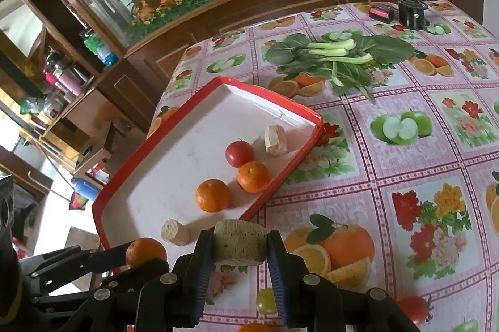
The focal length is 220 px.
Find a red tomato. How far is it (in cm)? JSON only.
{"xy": [239, 151], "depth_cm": 23.7}
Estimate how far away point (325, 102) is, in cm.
26.4
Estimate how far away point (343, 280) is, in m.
0.166
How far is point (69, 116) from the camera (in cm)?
114.8
